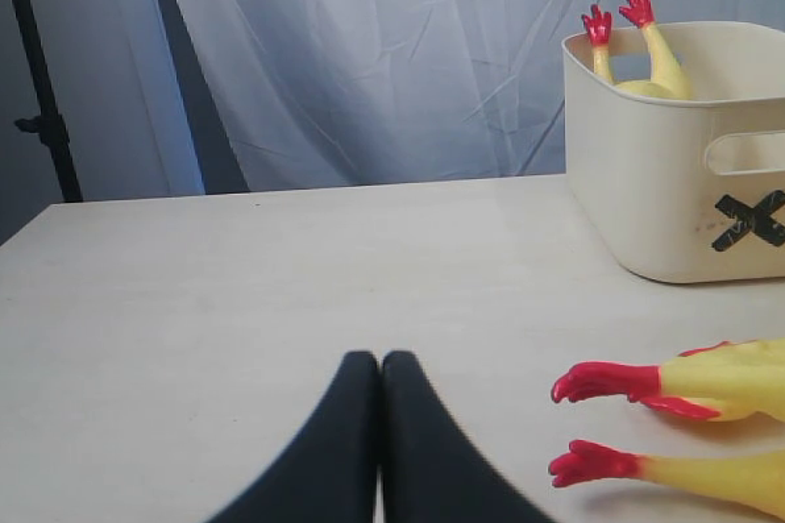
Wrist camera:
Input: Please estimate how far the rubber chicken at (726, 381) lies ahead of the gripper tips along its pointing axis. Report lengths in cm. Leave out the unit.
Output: 20.4
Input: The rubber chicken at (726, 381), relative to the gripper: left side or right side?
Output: right
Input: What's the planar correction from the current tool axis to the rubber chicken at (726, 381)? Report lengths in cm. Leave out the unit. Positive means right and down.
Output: 18.9, 13.4
